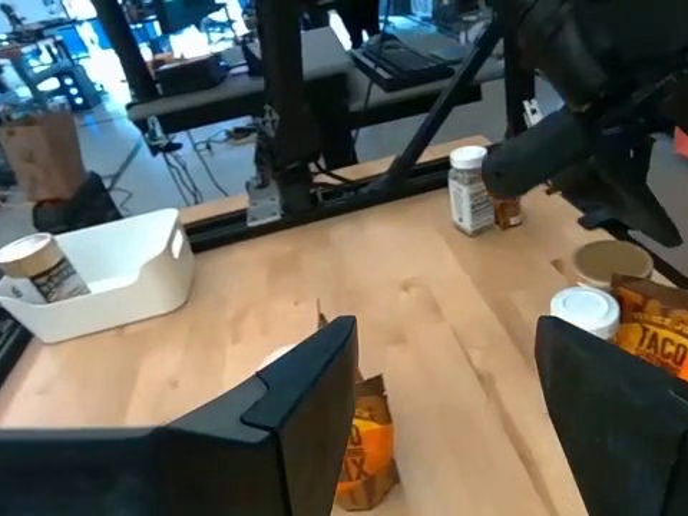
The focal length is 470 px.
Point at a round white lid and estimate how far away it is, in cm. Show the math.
Position in the image: (584, 306)
Opposite edges: (557, 294), (618, 322)
Size in pixels = √((618 - 557)² + (322 - 294)²) = 67 px
True size ≈ 4.4 cm
Depth = focal length × true size / size in pixels = 470 × 4.4 / 67 = 30.9 cm
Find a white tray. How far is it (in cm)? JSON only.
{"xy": [129, 255], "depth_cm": 63.0}
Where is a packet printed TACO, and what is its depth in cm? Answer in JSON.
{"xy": [680, 324], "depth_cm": 29.9}
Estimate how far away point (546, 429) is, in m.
0.364
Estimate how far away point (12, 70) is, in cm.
388.3
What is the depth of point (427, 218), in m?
0.669
